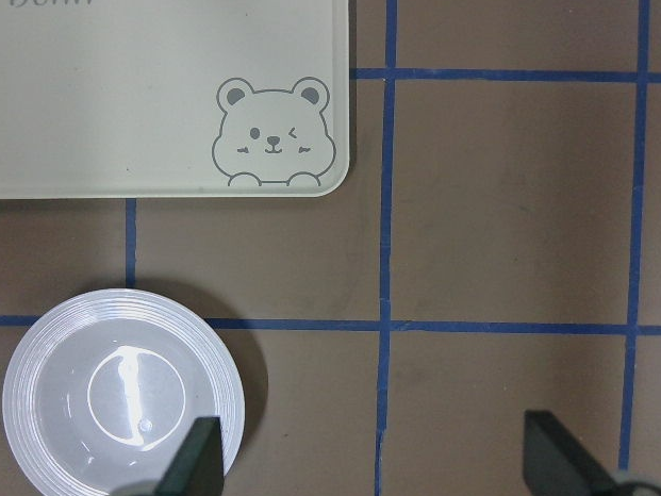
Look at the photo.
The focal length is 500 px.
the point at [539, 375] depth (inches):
18.8
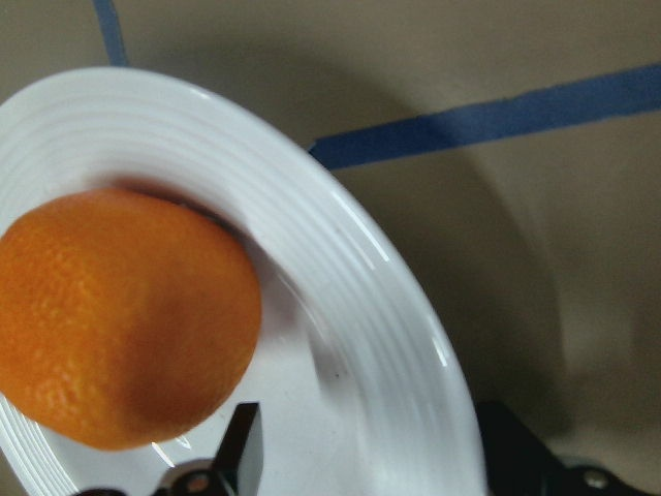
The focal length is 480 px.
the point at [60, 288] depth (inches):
4.4
